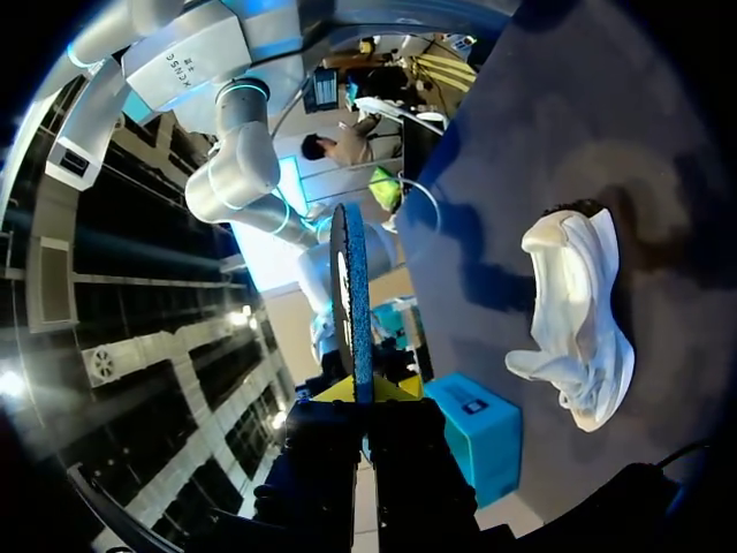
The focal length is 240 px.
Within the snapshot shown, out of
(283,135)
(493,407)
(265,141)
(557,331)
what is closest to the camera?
(557,331)

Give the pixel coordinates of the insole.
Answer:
[351,294]

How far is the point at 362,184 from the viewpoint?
7.095 feet

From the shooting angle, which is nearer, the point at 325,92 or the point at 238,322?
the point at 325,92

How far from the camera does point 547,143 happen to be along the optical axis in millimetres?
217

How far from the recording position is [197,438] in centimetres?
321.9

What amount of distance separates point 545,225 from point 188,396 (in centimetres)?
547.1

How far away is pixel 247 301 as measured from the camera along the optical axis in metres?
6.302

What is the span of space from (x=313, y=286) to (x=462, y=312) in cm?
44.2

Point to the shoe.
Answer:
(576, 324)

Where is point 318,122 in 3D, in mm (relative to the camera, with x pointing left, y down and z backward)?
(509, -1687, -2144)

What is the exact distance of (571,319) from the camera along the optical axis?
21.5cm

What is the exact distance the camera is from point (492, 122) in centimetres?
30.4

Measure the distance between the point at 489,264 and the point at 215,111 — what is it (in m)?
0.690

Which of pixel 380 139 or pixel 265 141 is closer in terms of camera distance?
pixel 265 141

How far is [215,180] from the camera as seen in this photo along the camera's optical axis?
332mm

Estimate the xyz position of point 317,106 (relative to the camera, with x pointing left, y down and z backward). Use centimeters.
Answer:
(51.7, -184.3, -203.6)

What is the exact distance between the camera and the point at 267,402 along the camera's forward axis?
20.300 ft

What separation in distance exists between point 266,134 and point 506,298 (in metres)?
0.563
